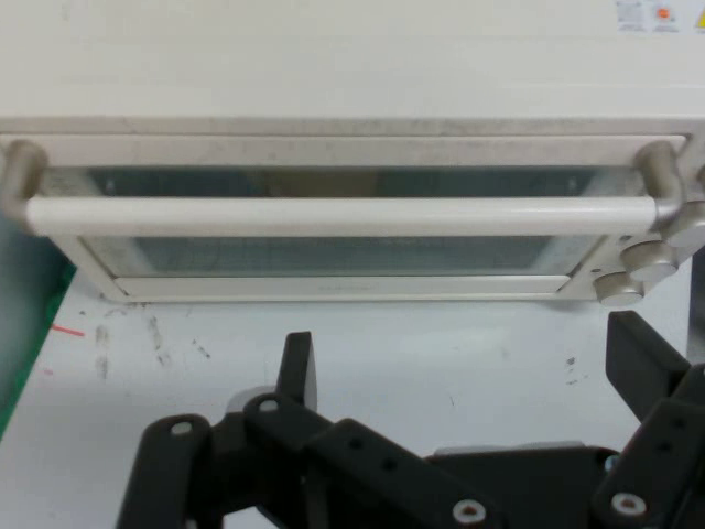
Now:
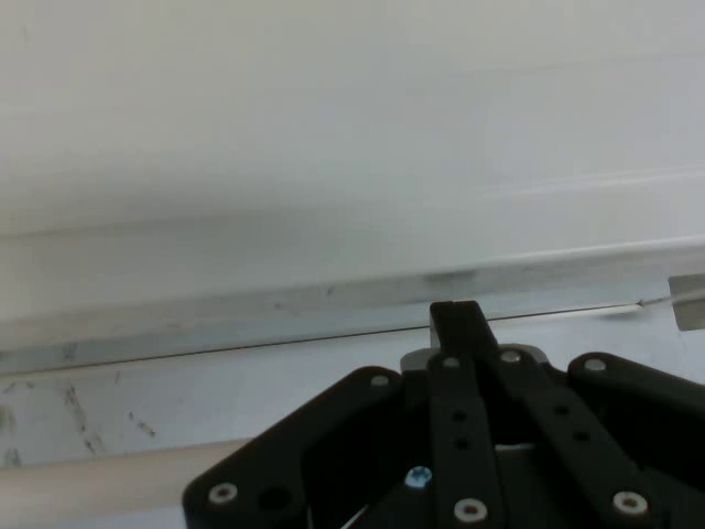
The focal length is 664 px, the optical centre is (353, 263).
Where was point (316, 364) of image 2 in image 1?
[336, 320]
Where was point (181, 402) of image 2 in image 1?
[232, 337]
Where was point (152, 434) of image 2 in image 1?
[208, 356]
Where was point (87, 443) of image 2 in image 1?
[159, 358]
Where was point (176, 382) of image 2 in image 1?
[231, 322]
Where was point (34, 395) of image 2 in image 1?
[126, 320]
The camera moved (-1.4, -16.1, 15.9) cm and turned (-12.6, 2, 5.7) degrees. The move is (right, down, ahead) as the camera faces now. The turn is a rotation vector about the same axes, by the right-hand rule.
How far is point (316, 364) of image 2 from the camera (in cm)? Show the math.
Same point in image 1: (336, 320)
Lens distortion: small
Without the rotation = (336, 320) rotated by (12.6, -2, -5.7) degrees = (311, 176)
Parallax in y = 176 - 364 = -188 px
Pixels from centre = 176 - 263 = -87 px
Depth = (focal length * move down - pixels from centre * move ahead) / parallax = (664 * (-16.1) - (-87) * 15.9) / (-188) = (-10690.4 - (-1383.3)) / (-188) = -9307.1 / (-188) = 49.5 cm
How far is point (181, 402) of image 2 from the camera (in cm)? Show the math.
Same point in image 1: (232, 337)
Lens distortion: small
Without the rotation = (232, 337) rotated by (12.6, -2, -5.7) degrees = (209, 204)
Parallax in y = 204 - 402 = -198 px
Pixels from centre = 204 - 263 = -59 px
Depth = (focal length * move down - pixels from centre * move ahead) / parallax = (664 * (-16.1) - (-59) * 15.9) / (-198) = (-10690.4 - (-938.1)) / (-198) = -9752.3 / (-198) = 49.3 cm
